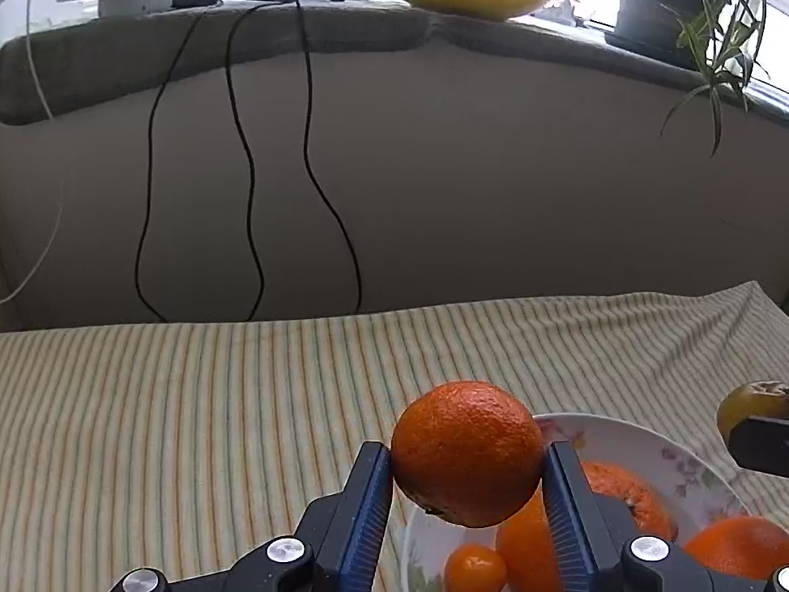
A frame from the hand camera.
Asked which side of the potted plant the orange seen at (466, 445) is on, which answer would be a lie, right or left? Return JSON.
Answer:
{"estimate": "right"}
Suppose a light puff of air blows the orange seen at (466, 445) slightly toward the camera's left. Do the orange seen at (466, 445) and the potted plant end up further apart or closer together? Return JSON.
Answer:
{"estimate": "further apart"}
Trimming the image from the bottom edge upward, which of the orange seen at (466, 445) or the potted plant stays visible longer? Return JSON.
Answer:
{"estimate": "the potted plant"}
